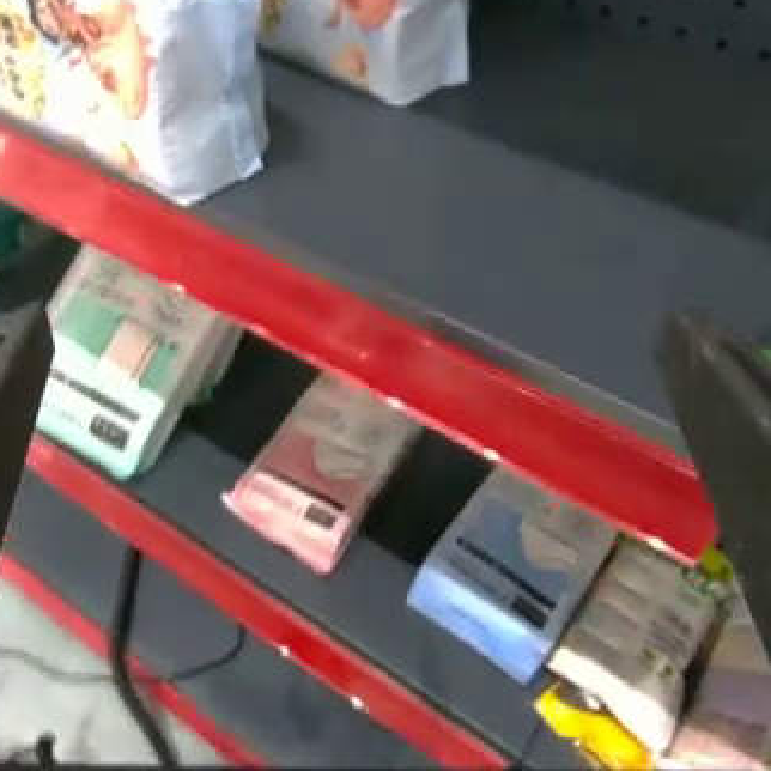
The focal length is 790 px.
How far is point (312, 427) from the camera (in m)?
0.77
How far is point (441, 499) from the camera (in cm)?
75.0
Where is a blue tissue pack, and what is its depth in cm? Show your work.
Location: (518, 554)
Edges: (448, 532), (574, 610)
Size in the image = sqrt((574 - 448)^2 + (610 - 532)^2) = 148 px
Physical size ≈ 11.7 cm
Depth = focal length * physical size / size in the image = 790 * 11.7 / 148 = 62.5 cm
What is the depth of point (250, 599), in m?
0.70
